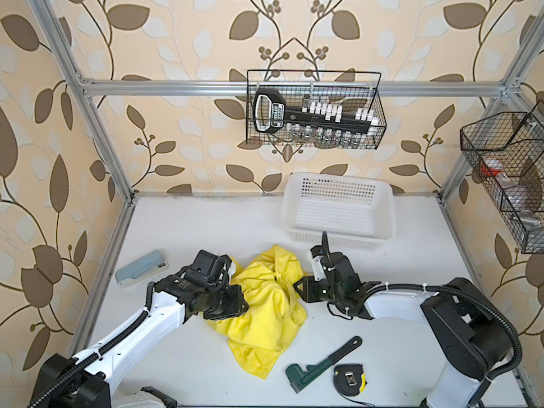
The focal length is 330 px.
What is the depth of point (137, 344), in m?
0.485
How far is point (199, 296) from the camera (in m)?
0.608
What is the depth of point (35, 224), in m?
0.790
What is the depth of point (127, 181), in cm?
122.2
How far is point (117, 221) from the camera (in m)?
1.215
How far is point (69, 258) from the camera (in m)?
0.926
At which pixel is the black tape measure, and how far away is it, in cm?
(344, 374), 80.3 cm
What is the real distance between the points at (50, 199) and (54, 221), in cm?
6.0
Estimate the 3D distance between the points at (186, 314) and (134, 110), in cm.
71.1
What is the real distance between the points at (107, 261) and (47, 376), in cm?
73.4
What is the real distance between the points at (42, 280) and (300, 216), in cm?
77.4
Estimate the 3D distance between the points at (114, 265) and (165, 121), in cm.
48.4
